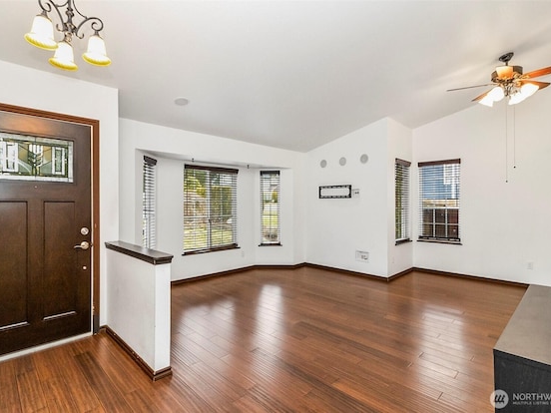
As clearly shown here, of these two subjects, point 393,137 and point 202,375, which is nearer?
point 202,375

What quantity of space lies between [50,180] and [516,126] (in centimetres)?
674

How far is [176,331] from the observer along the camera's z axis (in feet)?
10.4

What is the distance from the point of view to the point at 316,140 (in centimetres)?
596

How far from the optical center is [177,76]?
10.3 feet

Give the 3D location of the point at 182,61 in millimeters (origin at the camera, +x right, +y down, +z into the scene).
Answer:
(-925, -1431, 2902)

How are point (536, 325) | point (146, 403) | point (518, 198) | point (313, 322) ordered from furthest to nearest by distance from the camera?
point (518, 198) > point (313, 322) > point (146, 403) > point (536, 325)

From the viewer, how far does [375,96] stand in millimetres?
4399

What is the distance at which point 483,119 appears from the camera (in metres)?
5.50

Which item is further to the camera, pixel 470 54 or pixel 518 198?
pixel 518 198

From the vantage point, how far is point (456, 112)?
5741 mm

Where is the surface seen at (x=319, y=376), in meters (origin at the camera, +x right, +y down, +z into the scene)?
(0.34, 1.34, 2.39)

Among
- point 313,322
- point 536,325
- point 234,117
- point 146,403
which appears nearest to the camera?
point 536,325

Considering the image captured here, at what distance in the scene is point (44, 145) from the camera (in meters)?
2.72

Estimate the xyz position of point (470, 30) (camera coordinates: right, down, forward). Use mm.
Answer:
(1989, -1805, 3182)

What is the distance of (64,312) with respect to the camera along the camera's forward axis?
283 centimetres

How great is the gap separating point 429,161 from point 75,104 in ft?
19.7

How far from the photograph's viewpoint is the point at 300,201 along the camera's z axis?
6.59m

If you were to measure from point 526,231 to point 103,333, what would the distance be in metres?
6.37

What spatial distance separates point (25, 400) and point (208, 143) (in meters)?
3.84

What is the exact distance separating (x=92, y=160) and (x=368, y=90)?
3559 mm

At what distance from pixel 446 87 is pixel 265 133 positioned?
2.81 m

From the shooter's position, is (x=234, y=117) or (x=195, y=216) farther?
(x=195, y=216)
